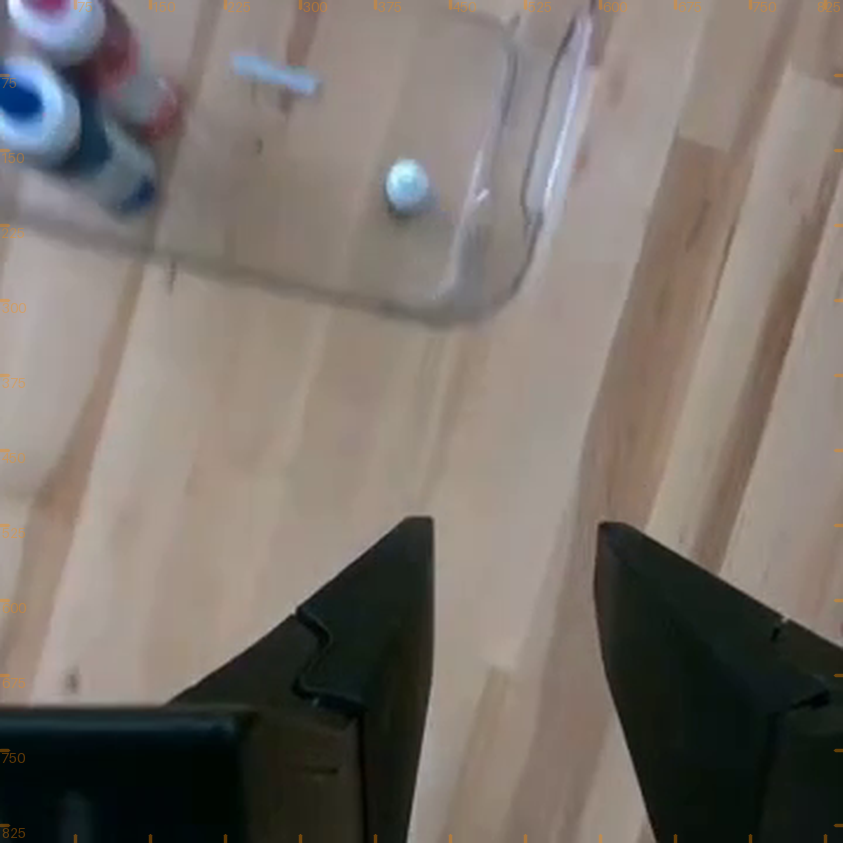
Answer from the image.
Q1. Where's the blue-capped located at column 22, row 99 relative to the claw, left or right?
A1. left

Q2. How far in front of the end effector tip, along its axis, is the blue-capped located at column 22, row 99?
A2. 17.0 cm

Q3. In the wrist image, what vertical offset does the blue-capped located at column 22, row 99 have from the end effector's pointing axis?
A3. up: 7.2 cm

